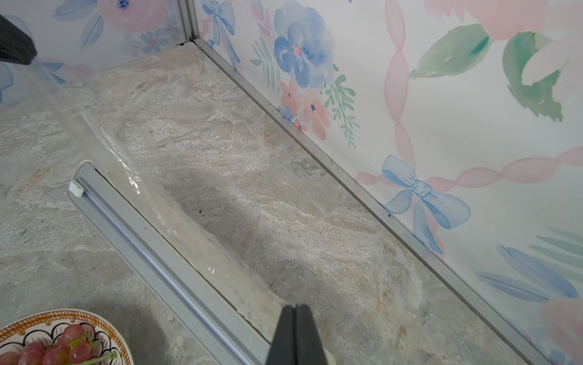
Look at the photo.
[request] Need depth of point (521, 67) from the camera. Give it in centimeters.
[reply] 25 cm
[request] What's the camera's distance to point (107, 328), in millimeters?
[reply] 311 mm
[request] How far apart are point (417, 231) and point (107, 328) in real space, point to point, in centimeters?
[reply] 46 cm
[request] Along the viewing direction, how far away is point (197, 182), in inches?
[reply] 18 in
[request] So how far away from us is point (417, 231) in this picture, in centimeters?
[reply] 45 cm
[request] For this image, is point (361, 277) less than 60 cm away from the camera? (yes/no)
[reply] Yes
